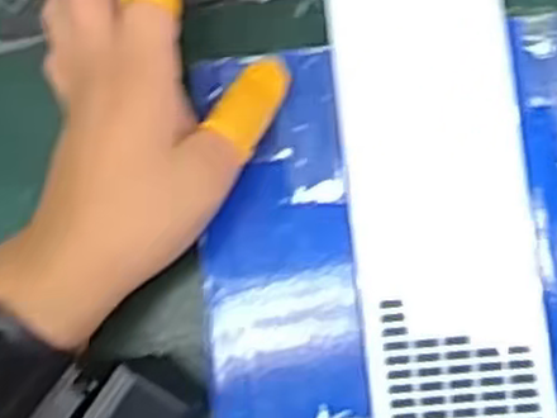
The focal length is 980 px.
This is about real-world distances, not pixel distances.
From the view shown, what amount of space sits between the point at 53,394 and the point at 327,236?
11.7 cm

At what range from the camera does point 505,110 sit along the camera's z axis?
0.369 metres

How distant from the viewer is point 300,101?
38.3cm

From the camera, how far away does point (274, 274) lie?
38.1cm

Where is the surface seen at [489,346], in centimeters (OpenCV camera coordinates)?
(7.7, 5.0, 36.4)

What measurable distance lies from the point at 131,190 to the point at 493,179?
0.136 meters

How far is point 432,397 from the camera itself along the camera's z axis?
36.5 centimetres

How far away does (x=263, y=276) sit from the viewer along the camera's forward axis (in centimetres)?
38.2

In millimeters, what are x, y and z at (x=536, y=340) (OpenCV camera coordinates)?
(94, 48, 362)

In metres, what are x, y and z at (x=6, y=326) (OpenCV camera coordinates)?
(-0.092, 0.039, 0.334)

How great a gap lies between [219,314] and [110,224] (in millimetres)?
68

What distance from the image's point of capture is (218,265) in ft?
1.257

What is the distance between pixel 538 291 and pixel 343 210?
0.257 ft

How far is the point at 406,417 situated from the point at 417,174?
9.0 cm

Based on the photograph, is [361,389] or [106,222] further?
[361,389]

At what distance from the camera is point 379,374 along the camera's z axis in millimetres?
368

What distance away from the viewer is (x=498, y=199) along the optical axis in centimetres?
36.9

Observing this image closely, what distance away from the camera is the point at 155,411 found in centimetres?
35.1

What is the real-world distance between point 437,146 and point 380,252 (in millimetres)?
46
